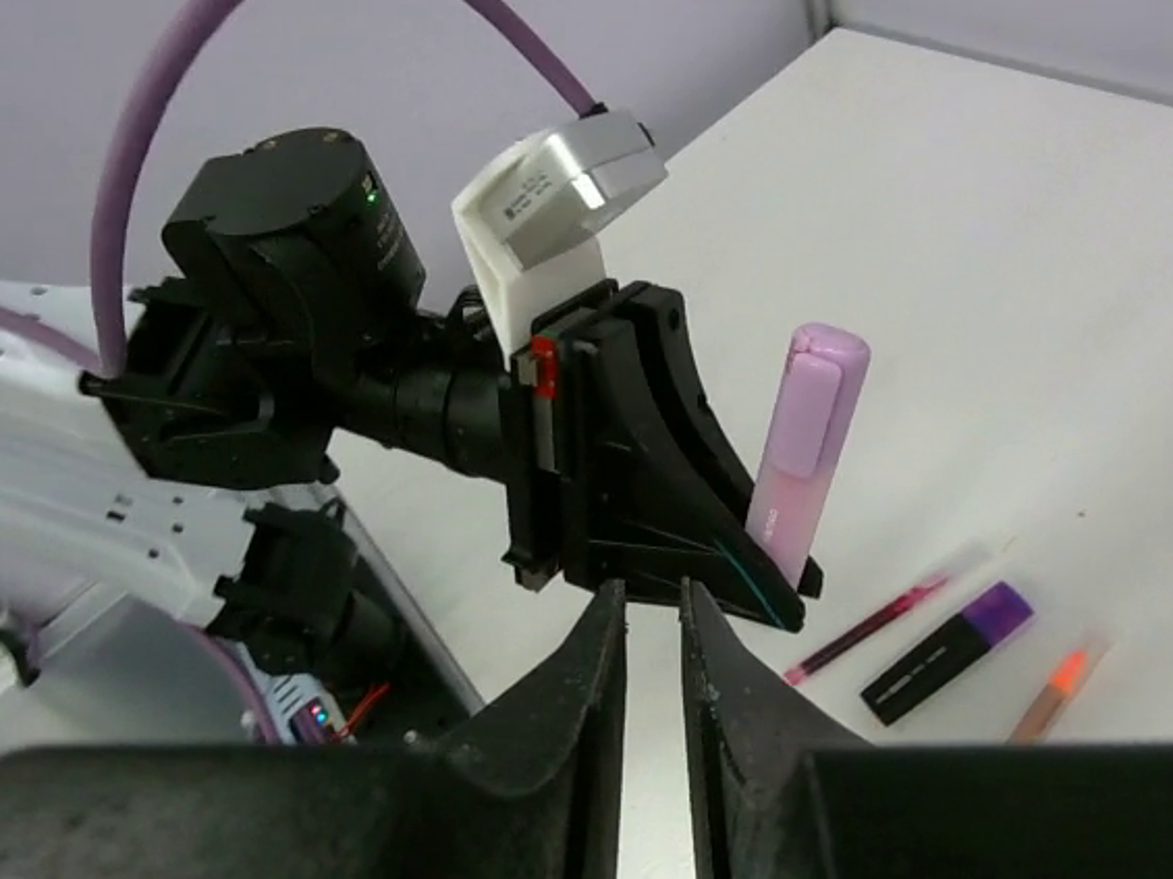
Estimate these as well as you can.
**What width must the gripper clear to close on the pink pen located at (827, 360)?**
2.3 centimeters, roughly.

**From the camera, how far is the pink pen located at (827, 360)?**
I'd estimate 23.2 centimeters.

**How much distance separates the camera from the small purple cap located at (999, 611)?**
45.1 centimeters.

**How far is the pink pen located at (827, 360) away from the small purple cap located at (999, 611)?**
I'd say 28.1 centimeters.

